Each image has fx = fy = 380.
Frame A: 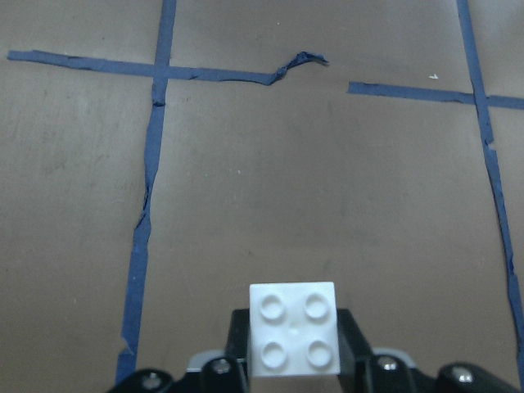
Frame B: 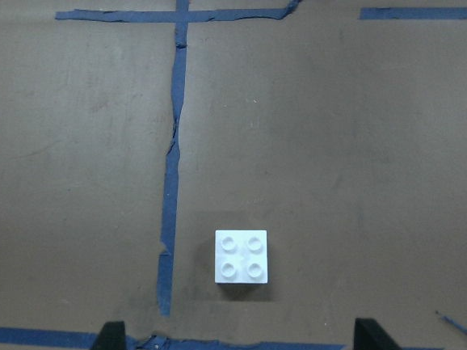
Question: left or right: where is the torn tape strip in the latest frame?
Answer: Right

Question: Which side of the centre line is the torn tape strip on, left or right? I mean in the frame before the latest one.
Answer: Right

